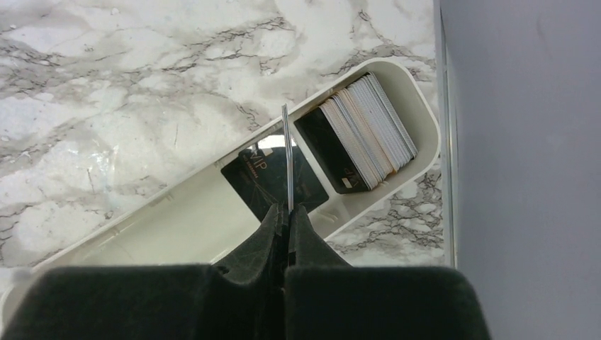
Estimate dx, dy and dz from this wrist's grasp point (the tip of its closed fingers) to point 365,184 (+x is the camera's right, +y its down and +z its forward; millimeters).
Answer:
(63, -7, 131)

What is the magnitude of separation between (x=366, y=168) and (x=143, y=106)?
0.209 metres

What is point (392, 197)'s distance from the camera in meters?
0.337

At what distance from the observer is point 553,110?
10.53 inches

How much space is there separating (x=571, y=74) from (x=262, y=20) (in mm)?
274

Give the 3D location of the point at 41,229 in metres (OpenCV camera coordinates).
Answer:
(-0.226, 0.050, 0.263)

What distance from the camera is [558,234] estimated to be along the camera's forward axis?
26.8cm

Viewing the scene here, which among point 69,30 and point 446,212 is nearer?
point 69,30

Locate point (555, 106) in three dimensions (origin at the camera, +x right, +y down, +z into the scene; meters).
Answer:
(0.222, -0.057, 0.266)

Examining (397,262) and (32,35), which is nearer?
(32,35)

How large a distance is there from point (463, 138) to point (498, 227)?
0.106m

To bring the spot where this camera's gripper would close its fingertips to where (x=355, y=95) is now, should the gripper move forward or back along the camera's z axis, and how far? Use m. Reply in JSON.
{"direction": "forward", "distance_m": 0.126}

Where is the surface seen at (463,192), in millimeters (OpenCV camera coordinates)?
(191, 24, 361)

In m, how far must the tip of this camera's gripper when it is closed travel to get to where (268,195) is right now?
0.154

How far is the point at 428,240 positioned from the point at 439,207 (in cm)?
4.0

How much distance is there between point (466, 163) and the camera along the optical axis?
359 mm

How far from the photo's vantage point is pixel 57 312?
3.1 cm

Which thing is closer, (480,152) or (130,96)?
(130,96)

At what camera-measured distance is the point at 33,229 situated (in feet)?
0.858

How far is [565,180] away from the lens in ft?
0.856

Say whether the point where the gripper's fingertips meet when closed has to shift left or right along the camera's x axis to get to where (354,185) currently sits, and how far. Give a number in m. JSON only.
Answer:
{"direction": "right", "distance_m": 0.055}

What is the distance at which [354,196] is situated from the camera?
31.7cm

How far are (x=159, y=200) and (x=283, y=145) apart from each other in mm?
127

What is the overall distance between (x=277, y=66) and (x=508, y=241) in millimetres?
299

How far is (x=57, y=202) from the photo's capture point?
0.869ft
